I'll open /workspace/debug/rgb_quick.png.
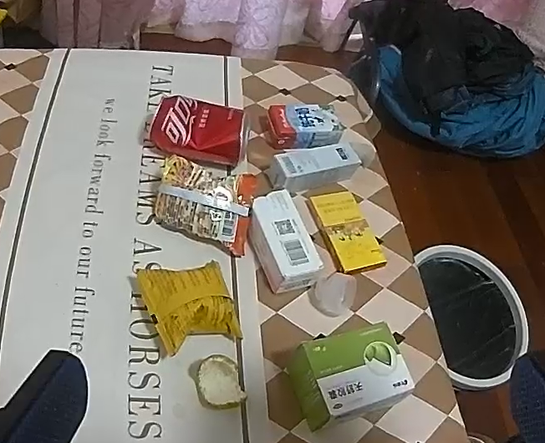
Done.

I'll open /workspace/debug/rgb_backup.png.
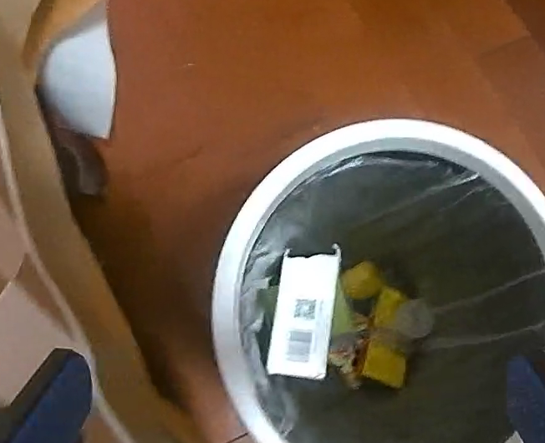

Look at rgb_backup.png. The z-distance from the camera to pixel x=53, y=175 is 26.1 centimeters.
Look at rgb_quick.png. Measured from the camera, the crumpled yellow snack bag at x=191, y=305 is 42.8 centimeters away.
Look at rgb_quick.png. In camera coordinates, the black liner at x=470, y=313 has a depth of 85.1 centimeters.
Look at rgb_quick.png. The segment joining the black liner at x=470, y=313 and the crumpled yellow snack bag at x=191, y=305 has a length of 60.2 centimeters.
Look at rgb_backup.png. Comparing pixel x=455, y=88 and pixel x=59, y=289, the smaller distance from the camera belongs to pixel x=59, y=289.
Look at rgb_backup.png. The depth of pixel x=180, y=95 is 61.8 centimeters.
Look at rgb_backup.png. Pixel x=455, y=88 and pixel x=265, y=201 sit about 45.2 centimeters from each other.
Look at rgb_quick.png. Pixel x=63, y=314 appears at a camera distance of 43.7 centimeters.
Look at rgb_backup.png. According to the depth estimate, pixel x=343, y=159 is 32.7 centimeters from the camera.
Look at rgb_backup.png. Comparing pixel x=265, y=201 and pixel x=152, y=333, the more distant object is pixel x=152, y=333.
